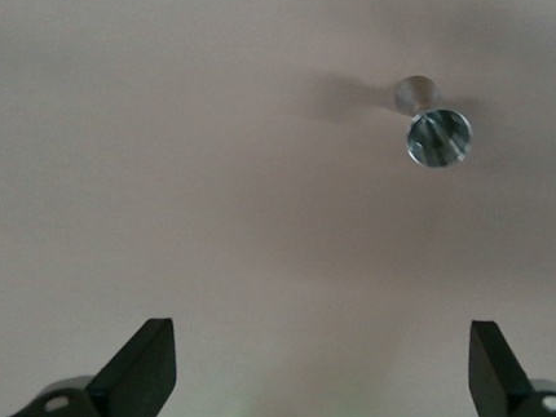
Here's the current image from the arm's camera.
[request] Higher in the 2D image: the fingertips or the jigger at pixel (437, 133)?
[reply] the jigger at pixel (437, 133)
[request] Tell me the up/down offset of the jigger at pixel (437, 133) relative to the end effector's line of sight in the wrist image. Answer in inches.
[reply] up 2.6 inches
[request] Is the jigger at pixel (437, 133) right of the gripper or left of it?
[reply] right
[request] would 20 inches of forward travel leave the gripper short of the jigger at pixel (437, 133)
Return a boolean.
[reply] false
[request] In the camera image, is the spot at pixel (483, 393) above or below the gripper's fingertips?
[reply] below
